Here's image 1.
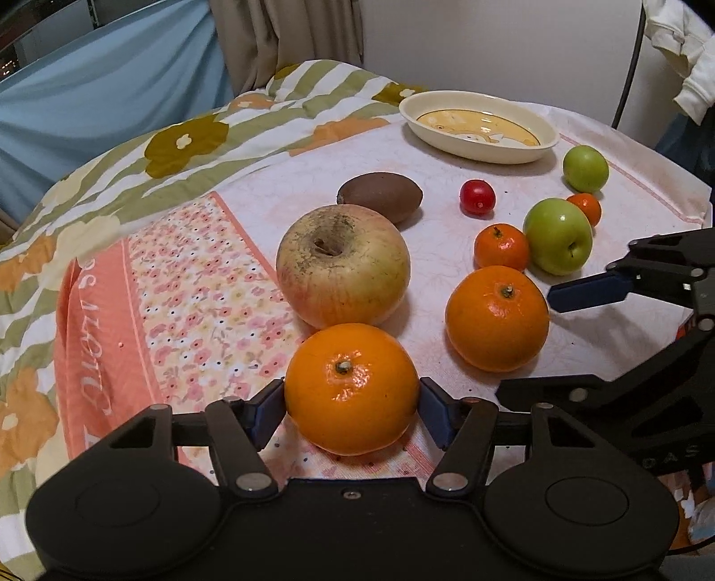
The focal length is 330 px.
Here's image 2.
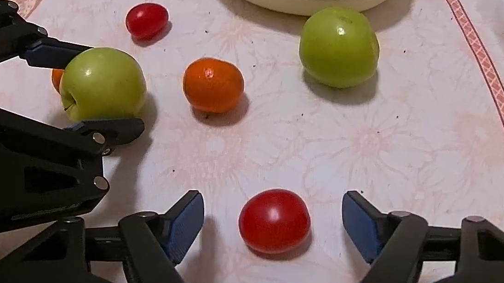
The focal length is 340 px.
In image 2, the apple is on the right.
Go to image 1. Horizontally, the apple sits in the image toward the right.
